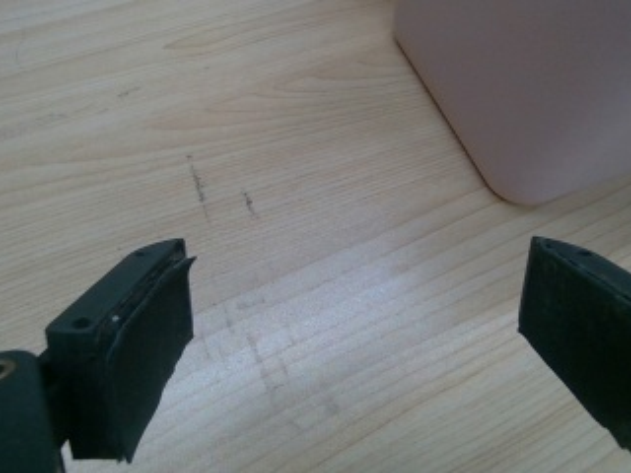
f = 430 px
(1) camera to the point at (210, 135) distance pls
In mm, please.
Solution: 226
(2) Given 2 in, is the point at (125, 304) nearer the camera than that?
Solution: Nope.
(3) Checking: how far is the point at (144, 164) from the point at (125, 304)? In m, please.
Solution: 0.163
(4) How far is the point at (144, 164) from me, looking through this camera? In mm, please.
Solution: 217
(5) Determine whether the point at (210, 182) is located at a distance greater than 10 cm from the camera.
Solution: Yep.
